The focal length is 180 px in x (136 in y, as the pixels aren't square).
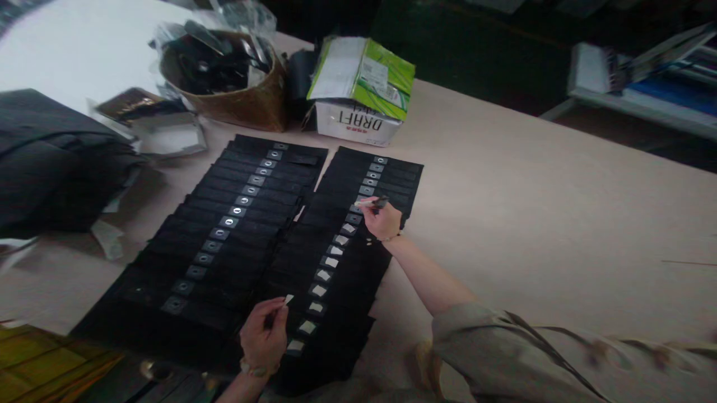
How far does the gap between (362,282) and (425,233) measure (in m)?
0.23

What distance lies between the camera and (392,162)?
0.54 meters

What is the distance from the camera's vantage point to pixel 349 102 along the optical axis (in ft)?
1.30

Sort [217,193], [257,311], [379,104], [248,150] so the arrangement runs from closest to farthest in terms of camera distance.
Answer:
[257,311] < [379,104] < [217,193] < [248,150]

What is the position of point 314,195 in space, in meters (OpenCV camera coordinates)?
(-0.097, -0.024, 0.477)

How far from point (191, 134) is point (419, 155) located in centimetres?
62.8

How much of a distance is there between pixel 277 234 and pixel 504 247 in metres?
0.61

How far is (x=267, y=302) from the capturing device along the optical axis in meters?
0.33

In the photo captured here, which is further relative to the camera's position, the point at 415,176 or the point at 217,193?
the point at 415,176

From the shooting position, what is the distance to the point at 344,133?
505 mm

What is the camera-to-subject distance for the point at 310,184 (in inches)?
19.19

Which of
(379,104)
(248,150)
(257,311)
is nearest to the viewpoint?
(257,311)

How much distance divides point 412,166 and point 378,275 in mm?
415

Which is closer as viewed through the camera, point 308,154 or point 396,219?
point 396,219

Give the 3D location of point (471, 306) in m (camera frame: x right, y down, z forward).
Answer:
(0.189, 0.217, 0.276)

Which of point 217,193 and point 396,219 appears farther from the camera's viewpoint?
point 217,193

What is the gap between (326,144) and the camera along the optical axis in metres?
0.53

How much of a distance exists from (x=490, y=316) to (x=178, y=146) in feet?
2.52

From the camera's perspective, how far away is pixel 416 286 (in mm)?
339

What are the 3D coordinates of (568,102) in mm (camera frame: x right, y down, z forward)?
(1449, -874, 1177)

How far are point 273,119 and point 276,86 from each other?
0.306 feet

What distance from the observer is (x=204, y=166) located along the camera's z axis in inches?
18.89

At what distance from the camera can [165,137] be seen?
1.440ft
